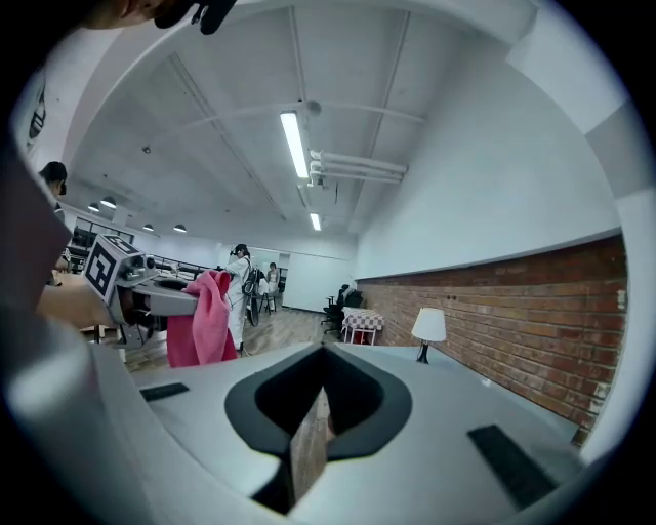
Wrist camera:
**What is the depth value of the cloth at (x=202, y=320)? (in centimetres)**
15.1 cm.

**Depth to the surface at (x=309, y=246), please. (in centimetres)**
539.3 cm.

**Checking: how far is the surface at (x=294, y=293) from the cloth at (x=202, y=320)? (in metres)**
5.241 m.

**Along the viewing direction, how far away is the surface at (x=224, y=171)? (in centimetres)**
279.6 cm.

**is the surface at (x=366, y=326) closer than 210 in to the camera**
Yes.

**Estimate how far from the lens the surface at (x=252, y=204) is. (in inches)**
173.8 in.

